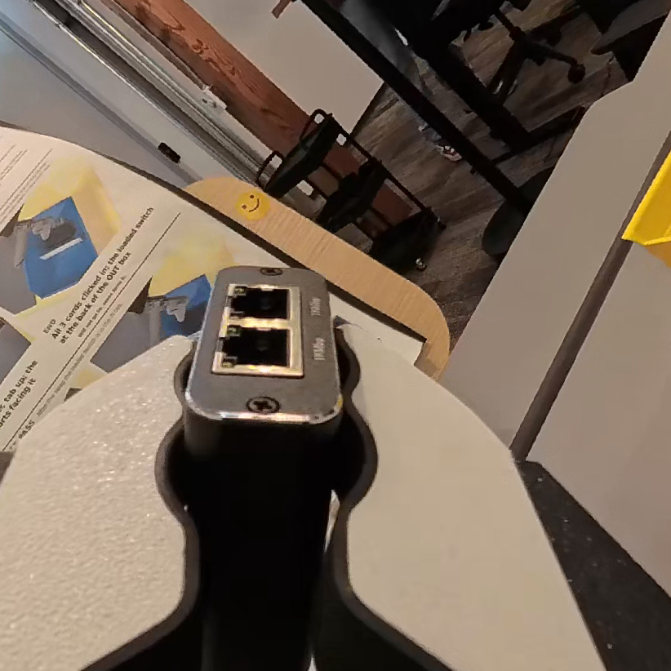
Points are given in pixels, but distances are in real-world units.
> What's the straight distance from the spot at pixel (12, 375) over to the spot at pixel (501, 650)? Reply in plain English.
Somewhere around 42.8 centimetres.
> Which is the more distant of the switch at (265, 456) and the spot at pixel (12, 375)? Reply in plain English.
That's the spot at pixel (12, 375).
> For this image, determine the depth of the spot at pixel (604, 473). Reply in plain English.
That's 47.8 centimetres.
